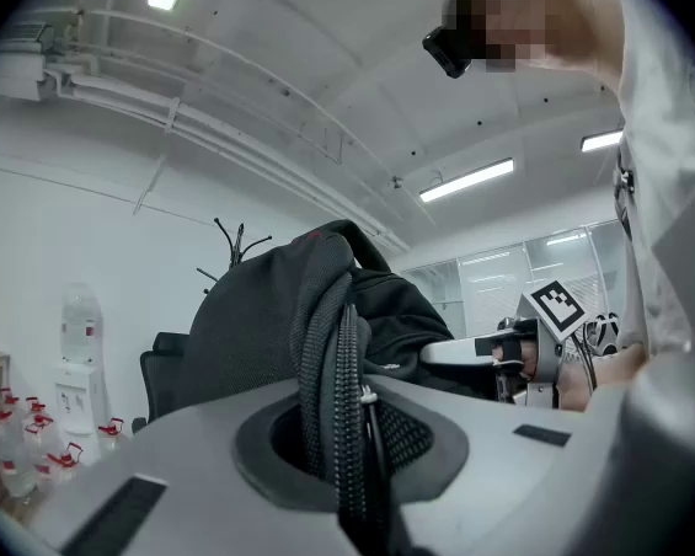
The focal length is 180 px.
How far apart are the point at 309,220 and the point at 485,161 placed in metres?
2.839

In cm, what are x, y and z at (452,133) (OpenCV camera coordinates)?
(149.0, -204.9, 207.2)

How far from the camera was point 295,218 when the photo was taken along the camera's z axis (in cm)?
230.1

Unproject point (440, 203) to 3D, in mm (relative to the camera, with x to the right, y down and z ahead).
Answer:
(1772, -1414, 3211)

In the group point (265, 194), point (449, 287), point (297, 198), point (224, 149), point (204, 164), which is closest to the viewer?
point (224, 149)

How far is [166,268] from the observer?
1.138 metres

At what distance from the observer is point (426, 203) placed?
3252 millimetres

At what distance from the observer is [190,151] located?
1358mm

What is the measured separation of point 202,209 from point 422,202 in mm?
3383

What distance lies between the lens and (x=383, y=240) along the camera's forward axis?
308.9 centimetres

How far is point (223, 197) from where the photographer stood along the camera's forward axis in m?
1.616

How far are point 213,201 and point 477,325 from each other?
3.819 meters

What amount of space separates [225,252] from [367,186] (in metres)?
2.058

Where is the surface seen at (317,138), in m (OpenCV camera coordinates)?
(-0.393, -1.947, 2.226)

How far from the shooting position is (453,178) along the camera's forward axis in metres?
1.912

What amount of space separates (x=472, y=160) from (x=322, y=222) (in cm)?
249.9

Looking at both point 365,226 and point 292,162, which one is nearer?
point 292,162

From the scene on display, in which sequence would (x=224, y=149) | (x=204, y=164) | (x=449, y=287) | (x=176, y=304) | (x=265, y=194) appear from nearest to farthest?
1. (x=176, y=304)
2. (x=224, y=149)
3. (x=204, y=164)
4. (x=265, y=194)
5. (x=449, y=287)

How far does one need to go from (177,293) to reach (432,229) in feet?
12.407

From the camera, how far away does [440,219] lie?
3.195 m

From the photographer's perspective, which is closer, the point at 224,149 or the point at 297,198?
the point at 224,149

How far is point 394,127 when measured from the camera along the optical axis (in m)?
2.128
